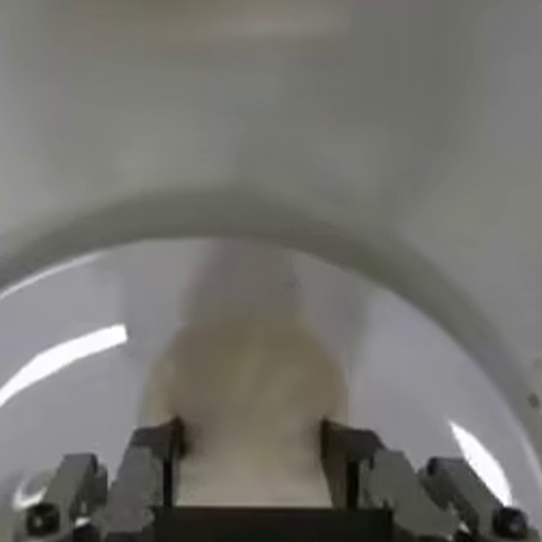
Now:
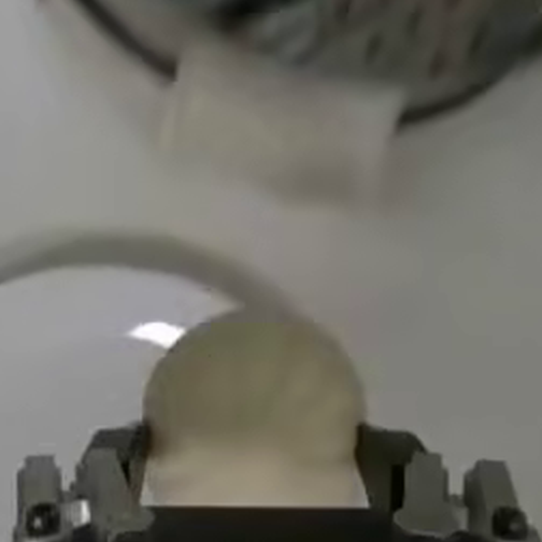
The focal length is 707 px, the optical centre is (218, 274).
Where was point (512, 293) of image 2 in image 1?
out of view
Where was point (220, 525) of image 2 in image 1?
on the gripper
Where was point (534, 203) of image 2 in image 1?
out of view
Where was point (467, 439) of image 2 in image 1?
out of view
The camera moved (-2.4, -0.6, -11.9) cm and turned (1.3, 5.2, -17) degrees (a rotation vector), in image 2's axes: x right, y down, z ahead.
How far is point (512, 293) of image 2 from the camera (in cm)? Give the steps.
In image 1: out of view, so can't triangulate
Estimated depth ≈ 47.3 cm
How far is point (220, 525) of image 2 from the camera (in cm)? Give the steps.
In image 1: it moves with the camera, so can't triangulate
Estimated depth ≈ 16.0 cm
